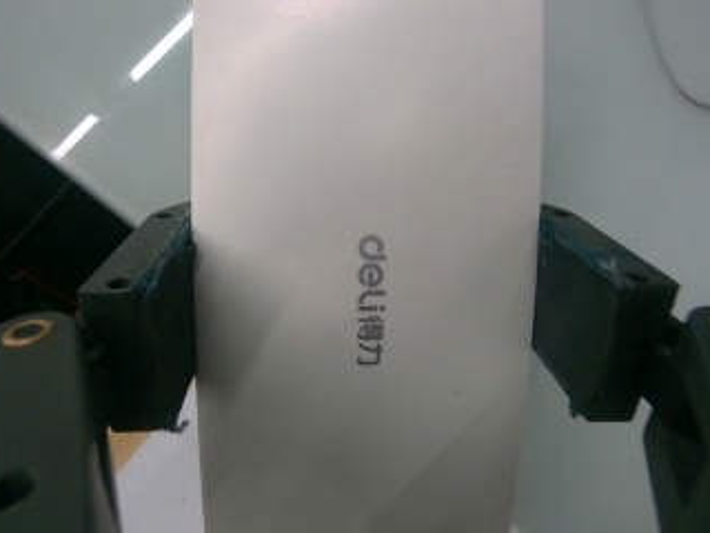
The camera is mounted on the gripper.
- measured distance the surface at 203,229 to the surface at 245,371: 2.7 centimetres
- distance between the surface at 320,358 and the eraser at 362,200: 2.9 centimetres
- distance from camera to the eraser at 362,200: 8.6 centimetres
